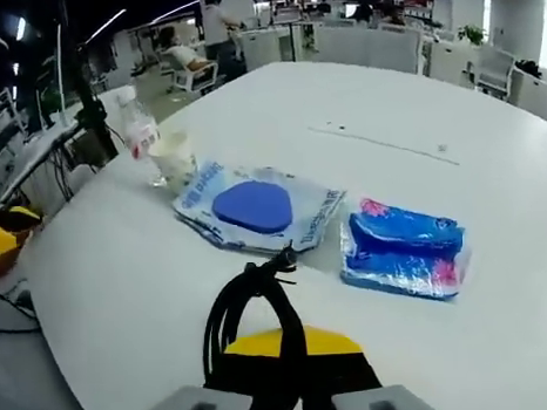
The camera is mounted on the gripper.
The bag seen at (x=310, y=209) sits 28.8 cm from the camera.
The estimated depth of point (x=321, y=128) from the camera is 45.5 cm.
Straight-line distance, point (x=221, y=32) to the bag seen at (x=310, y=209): 381.2 cm.
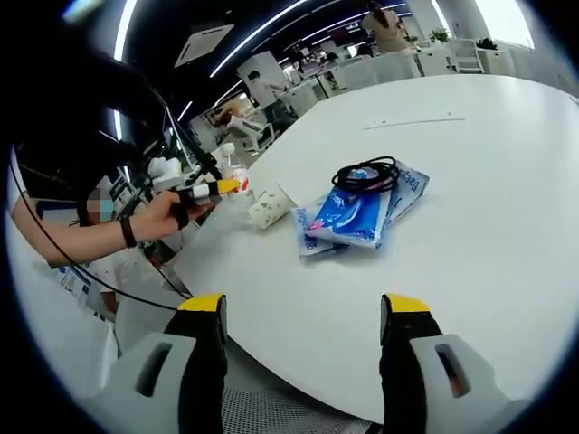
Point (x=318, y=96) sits 347.0 cm from the camera.
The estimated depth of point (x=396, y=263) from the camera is 19.7 cm.
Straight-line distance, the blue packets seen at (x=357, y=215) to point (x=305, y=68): 392.2 cm.
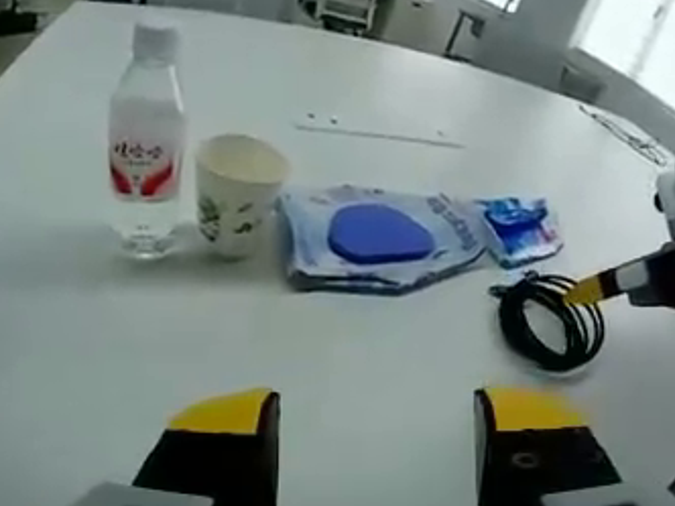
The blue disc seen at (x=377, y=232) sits 40.1 cm from the camera.
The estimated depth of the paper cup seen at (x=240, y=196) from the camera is 29.7 cm.
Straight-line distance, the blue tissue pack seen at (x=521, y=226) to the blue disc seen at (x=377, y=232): 19.4 cm.
